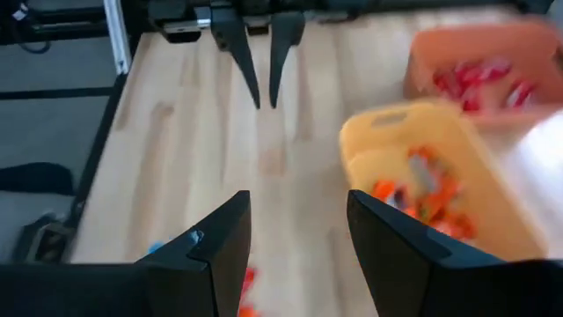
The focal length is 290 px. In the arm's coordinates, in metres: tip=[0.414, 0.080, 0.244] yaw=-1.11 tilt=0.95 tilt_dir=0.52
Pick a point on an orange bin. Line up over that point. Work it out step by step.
Orange bin: at (382, 132)
Where the gripper would land: (309, 299)
Gap right in the image ~ 0.103 m
Gap up in the image ~ 0.187 m
Image right, in the arm's axes = (cos(yaw), sin(yaw)) = (cos(-1.11), sin(-1.11)) = (0.445, -0.896)
Image up, in the arm's axes = (-sin(yaw), cos(yaw)) = (0.896, 0.445)
Move = gap right * image right + gap up * image up = 0.103 * (0.445, -0.896) + 0.187 * (0.896, 0.445) = (0.213, -0.009) m
Target = tip + move = (0.414, 0.080) + (0.213, -0.009) = (0.627, 0.071) m
Distance to move = sqrt(0.213**2 + (-0.009)**2) = 0.213 m
Lined up already (within 0.02 m)? 0.213 >= 0.02, so no
